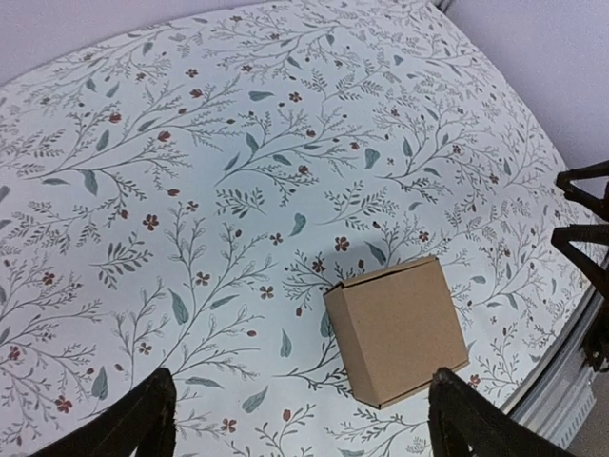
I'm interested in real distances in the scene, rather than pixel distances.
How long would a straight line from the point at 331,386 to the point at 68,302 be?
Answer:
approximately 271 millimeters
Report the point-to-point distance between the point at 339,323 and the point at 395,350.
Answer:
approximately 57 millimeters
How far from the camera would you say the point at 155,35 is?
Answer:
approximately 398 millimeters
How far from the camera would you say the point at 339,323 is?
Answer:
approximately 279 millimeters
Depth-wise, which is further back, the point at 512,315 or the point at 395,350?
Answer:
the point at 512,315
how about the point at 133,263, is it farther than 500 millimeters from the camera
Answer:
no
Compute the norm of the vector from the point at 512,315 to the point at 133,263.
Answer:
approximately 451 millimeters
